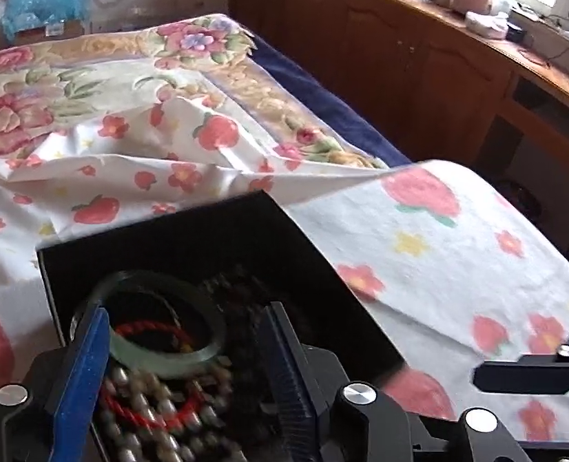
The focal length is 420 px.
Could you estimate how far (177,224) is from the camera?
21.2cm

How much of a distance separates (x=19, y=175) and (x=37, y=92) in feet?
1.253

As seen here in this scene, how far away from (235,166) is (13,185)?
0.382 m

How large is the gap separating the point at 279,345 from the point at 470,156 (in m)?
1.395

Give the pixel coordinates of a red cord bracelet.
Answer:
[145,328]

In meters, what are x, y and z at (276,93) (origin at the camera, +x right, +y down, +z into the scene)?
(-0.012, -0.351, 1.050)

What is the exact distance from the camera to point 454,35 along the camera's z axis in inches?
46.90

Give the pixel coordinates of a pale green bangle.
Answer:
[187,346]

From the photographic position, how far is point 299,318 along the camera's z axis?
21.9 centimetres

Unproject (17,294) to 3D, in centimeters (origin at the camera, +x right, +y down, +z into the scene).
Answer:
(-15.3, 4.0, 21.0)

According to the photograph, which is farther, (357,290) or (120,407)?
(357,290)

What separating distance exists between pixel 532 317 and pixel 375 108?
1394 millimetres

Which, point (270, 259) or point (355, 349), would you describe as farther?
point (270, 259)

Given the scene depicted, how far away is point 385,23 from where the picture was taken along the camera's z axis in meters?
1.379

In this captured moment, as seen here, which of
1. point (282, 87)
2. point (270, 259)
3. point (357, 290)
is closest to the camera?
point (270, 259)

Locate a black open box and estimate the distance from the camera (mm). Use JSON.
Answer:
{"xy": [332, 283], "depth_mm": 204}

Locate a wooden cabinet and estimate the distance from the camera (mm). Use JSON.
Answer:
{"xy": [427, 63], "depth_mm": 1315}

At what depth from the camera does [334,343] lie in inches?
8.15

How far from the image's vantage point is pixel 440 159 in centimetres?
141.7

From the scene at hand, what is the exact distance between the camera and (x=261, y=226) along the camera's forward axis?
0.237 metres

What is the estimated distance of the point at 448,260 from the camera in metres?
0.316
